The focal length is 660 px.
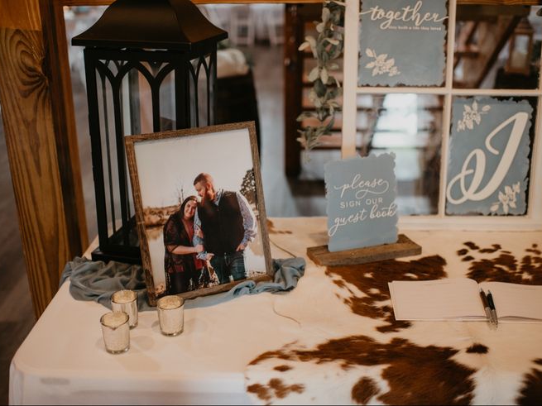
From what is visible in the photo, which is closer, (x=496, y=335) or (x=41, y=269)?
(x=496, y=335)

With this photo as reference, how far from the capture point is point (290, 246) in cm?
162

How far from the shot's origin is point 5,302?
2809 millimetres

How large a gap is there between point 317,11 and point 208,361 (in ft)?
10.5

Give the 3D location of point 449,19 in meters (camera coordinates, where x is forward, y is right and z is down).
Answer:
(1.55, 0.42, -0.43)

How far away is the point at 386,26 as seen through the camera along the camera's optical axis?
156cm

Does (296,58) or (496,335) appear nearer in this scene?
(496,335)

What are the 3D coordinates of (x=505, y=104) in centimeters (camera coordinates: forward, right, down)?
(161, 57, -24)

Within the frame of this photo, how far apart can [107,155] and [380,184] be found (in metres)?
0.62

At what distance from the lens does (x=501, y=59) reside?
11.6ft

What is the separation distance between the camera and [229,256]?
137 centimetres

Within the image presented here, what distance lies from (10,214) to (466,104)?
2992 millimetres

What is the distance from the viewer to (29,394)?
113 cm

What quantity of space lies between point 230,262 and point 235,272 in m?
0.02

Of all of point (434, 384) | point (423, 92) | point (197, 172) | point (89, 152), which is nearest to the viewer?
point (434, 384)

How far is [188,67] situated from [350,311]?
0.58 metres

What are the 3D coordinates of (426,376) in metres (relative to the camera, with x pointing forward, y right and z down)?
(1.12, 0.26, 0.29)

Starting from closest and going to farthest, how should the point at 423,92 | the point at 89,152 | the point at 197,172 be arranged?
the point at 197,172 → the point at 423,92 → the point at 89,152

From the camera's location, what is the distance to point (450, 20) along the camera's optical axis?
1.55 m

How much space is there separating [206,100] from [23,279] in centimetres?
177

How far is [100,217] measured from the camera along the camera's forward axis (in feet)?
4.84

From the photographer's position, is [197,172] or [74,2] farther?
[74,2]

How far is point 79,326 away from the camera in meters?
1.26
